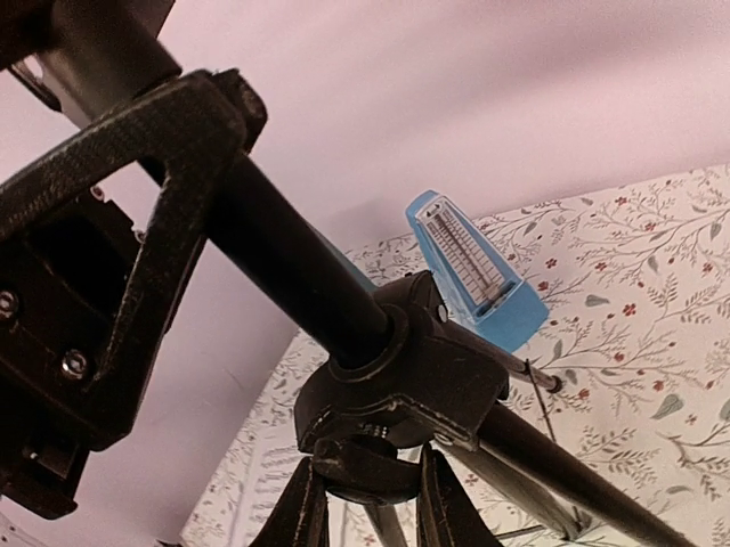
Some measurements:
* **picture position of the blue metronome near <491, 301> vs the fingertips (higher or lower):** Higher
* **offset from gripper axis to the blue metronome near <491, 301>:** Right 138 mm, then down 119 mm
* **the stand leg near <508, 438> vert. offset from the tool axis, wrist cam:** Up 9 mm
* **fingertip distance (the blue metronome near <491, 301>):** 351 mm
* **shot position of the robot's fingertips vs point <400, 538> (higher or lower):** Higher
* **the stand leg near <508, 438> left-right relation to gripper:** Right
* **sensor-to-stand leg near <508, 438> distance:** 91 mm
